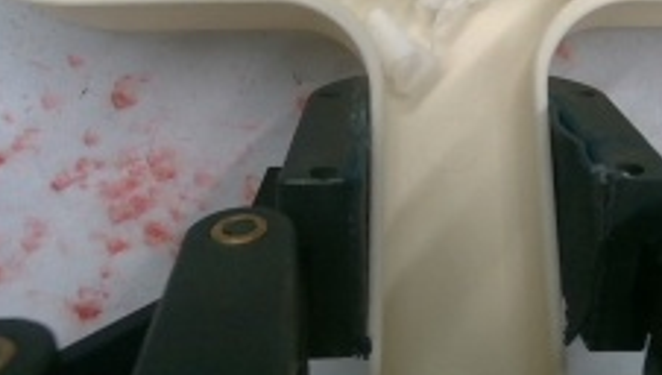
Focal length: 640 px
- What's the spatial distance between the point at column 229, row 112 and the point at column 314, row 191?
A) 8.6 in
B) 3.9 in
C) 1.8 in
- C) 1.8 in
- What's the spatial distance between the point at column 461, row 159 and the point at column 48, row 7?
A) 2.5 in
B) 4.4 in
- A) 2.5 in
- What's the spatial distance between the point at column 355, row 297 and the point at column 522, row 306?
A) 0.6 in
B) 0.1 in
C) 1.2 in
D) 0.3 in
- C) 1.2 in
- Could you estimate how far the point at column 314, row 191 is from the camera?
A) 0.7 in
B) 0.3 in
C) 2.9 in
D) 1.4 in
- C) 2.9 in
- Find the distance between the point at column 461, row 159 and the camera.
A) 8.1 in
B) 17.2 in
C) 3.8 in
- C) 3.8 in
- In this picture, how far from the camera is the point at column 522, row 306?
A) 5.7 in
B) 3.6 in
- B) 3.6 in
- Depth estimate for the point at column 229, row 112, please.
A) 13.1 in
B) 4.5 in
C) 22.3 in
D) 7.6 in
- B) 4.5 in
